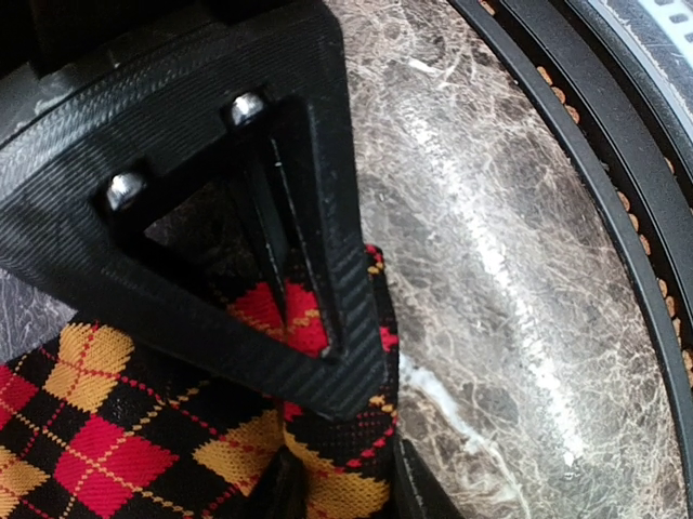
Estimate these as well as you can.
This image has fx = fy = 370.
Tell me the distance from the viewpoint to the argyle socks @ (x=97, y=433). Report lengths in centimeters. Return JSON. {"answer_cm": 9.4}
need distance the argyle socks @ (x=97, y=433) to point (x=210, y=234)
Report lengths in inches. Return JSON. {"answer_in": 3.0}
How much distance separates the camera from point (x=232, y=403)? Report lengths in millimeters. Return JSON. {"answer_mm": 92}
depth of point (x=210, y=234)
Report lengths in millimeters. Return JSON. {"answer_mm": 112}
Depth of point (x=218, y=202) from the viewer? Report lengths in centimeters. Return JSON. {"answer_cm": 11.3}
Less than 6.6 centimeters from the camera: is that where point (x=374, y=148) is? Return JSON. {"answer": false}
